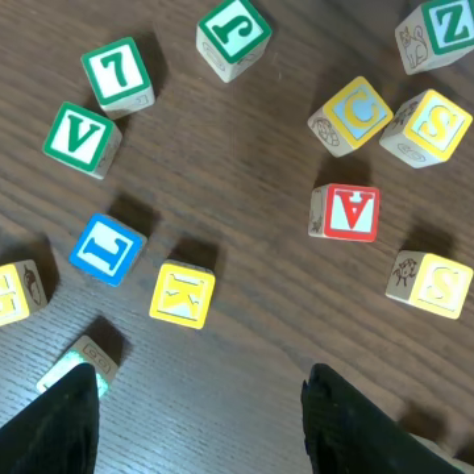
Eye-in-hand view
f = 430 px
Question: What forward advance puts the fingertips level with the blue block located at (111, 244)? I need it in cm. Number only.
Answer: 13.2

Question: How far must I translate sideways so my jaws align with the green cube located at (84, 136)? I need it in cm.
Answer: left: 5.9

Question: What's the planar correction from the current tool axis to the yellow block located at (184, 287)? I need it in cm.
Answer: left: 0.6, down: 5.2

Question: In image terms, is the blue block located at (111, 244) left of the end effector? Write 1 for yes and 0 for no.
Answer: 1

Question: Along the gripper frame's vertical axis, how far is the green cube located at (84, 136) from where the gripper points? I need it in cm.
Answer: up: 2.1

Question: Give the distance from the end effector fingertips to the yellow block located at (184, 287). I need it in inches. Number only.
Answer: 5.3

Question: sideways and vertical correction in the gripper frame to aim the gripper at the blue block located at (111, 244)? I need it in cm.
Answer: left: 4.5, down: 3.1

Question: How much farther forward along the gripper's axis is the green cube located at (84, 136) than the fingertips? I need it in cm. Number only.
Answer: 15.6

